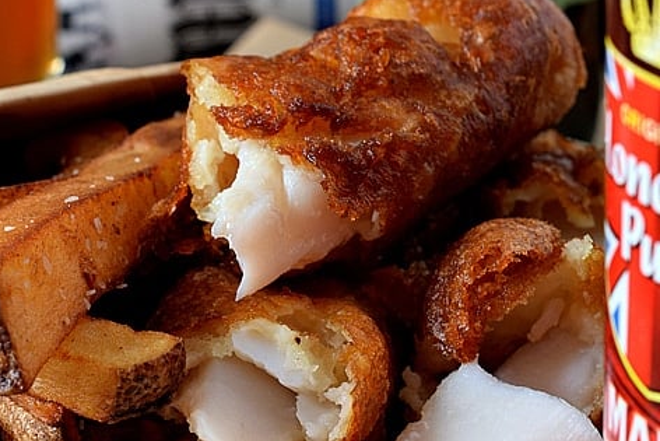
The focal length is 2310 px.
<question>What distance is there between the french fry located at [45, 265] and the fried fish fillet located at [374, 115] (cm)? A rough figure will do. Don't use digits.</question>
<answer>seven centimetres</answer>
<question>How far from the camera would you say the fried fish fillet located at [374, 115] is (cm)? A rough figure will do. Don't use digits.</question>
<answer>forty-three centimetres</answer>
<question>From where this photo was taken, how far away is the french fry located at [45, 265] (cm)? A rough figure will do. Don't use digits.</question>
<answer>thirty-nine centimetres</answer>
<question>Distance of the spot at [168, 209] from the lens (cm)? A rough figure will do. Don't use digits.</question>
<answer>forty-three centimetres</answer>
